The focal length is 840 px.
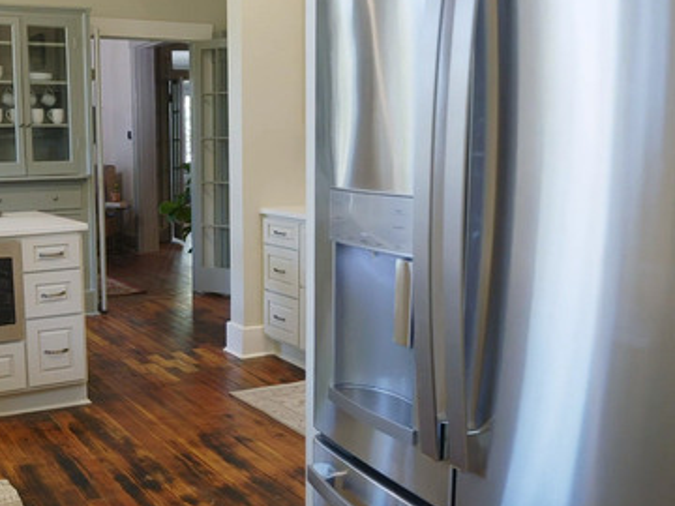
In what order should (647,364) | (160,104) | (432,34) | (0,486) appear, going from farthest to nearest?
1. (160,104)
2. (0,486)
3. (432,34)
4. (647,364)

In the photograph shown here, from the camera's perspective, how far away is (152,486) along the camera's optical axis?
2918 millimetres

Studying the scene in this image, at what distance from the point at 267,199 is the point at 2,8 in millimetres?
2197

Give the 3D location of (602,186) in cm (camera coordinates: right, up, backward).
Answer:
(31, 8, -108)

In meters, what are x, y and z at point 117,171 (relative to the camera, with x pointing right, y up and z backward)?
(-2.49, 0.92, -9.27)

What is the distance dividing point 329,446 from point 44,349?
228 centimetres

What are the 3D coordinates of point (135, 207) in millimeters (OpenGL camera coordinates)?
(-2199, 502, -8974)

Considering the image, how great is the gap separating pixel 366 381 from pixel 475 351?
1.09 feet

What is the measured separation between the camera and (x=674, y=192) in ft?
3.32

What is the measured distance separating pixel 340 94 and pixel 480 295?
0.49m

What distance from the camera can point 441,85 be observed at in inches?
48.6

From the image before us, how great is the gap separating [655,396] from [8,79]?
16.7 ft

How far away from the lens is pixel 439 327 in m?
1.26

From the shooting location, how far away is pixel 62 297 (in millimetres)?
3569

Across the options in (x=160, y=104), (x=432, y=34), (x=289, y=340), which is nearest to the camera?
(x=432, y=34)

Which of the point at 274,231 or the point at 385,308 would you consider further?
the point at 274,231

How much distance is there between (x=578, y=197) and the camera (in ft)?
3.62

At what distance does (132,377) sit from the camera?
13.9 ft

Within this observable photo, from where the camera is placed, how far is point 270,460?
322 cm

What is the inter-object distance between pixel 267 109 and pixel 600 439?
3.71 metres

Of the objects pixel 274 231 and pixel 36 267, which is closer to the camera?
pixel 36 267

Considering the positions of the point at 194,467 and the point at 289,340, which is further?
the point at 289,340

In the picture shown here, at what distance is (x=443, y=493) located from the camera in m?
1.34
